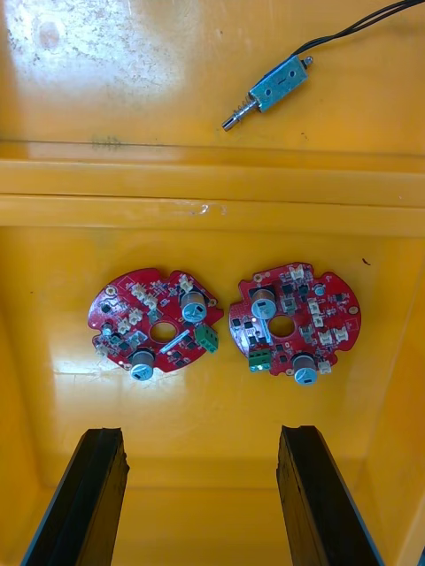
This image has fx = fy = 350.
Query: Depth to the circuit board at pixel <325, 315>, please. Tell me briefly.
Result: Depth: 0.240 m.
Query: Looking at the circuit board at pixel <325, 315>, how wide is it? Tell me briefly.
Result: About 0.091 m.
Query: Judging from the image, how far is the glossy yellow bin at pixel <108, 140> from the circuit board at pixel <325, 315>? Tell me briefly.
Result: 0.181 m
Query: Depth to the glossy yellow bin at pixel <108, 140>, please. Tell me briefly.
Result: Estimated at 0.210 m.
